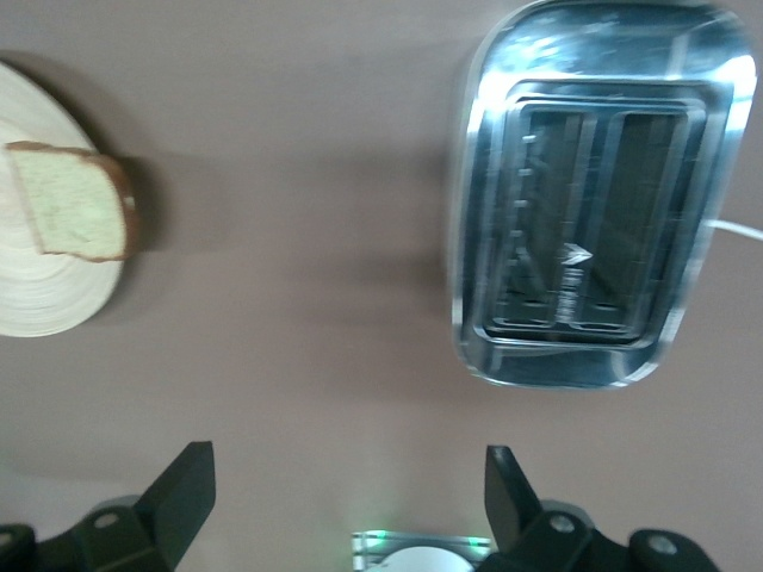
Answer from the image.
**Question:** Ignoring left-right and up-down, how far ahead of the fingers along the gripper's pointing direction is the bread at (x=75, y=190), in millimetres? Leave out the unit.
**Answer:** 304

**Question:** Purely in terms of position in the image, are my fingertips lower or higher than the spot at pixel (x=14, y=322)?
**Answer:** lower

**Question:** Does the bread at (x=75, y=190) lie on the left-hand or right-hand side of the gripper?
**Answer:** left

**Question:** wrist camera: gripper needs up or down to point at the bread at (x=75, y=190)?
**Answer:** up

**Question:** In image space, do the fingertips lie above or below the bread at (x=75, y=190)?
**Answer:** below

